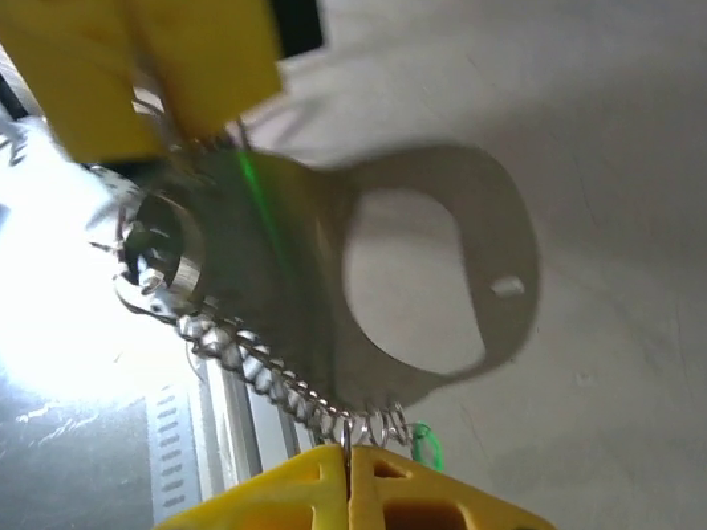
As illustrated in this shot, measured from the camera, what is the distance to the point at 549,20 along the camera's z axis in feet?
1.44

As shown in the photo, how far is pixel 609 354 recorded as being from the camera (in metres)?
0.30

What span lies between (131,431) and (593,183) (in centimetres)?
38.4

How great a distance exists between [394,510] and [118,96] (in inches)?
2.97

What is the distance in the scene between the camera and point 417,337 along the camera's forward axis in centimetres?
35.1

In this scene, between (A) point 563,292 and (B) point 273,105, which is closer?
(A) point 563,292

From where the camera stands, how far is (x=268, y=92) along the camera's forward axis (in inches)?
3.91

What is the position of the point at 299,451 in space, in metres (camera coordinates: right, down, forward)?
(-0.036, 0.125, 0.343)

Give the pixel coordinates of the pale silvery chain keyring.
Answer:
[271,378]

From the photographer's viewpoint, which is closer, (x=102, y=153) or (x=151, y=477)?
(x=102, y=153)

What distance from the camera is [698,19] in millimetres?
389

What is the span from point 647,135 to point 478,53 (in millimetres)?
160

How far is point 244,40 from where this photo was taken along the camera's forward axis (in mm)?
92

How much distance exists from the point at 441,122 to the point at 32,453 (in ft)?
1.43

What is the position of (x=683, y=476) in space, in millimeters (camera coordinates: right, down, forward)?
(168, 108, 264)

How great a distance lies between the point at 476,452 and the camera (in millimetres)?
304

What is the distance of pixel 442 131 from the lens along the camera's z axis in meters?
0.42
